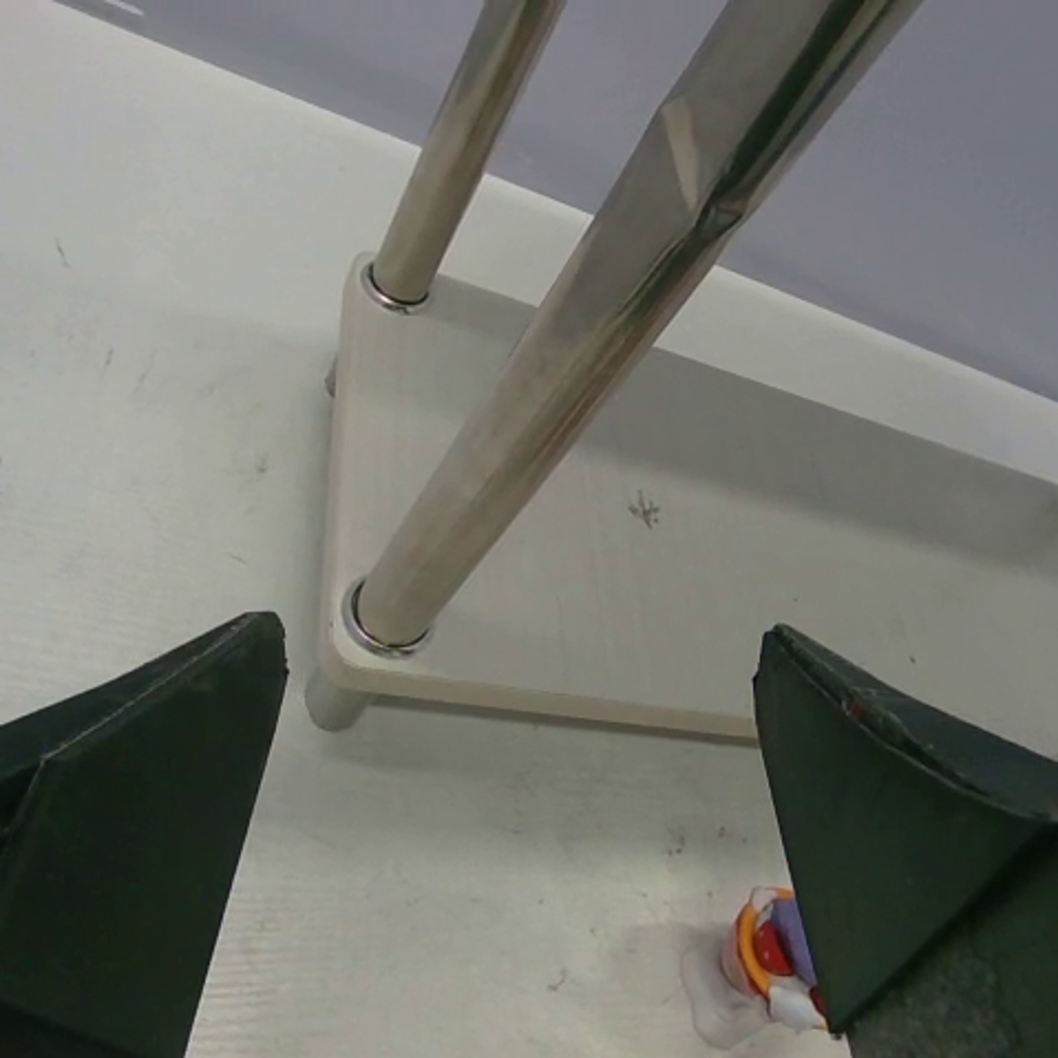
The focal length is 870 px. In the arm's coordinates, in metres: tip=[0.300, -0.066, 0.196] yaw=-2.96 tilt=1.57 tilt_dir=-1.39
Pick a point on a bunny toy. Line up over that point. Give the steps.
Bunny toy: at (771, 961)
Where the gripper would land: (270, 911)
Error right in the picture ≈ 0.160 m
Error up in the picture ≈ -0.006 m
Picture right, in the arm's axes = (cos(yaw), sin(yaw)) = (cos(-2.96), sin(-2.96)) = (-0.984, -0.181)
Picture up, in the arm's axes = (-sin(yaw), cos(yaw)) = (0.181, -0.984)
Move = error right × picture right + error up × picture up = 0.160 × (-0.984, -0.181) + (-0.006) × (0.181, -0.984) = (-0.159, -0.023) m
Target = tip + move = (0.300, -0.066) + (-0.159, -0.023) = (0.141, -0.089) m
Length of the move = √((-0.159)² + (-0.023)²) = 0.161 m
Already lined up (within 0.02 m)? 0.161 ≥ 0.02, so no
